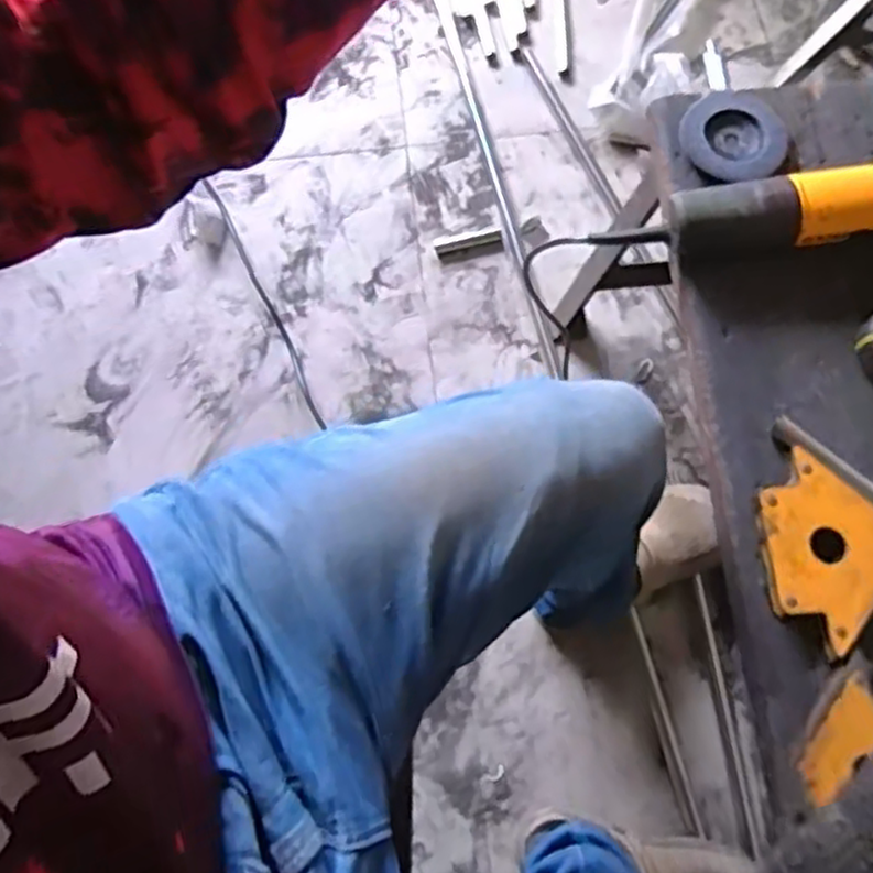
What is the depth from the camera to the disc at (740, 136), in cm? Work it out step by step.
Opposite edges: (677, 137), (790, 138)
Real size across the view: about 10.5 cm
Size in pixels = sqrt((790 - 677)^2 + (138 - 137)^2) = 113 px
Focal length: about 800 px
Distance = focal length * real size / size in pixels = 800 * 10.5 / 113 = 74.3 cm
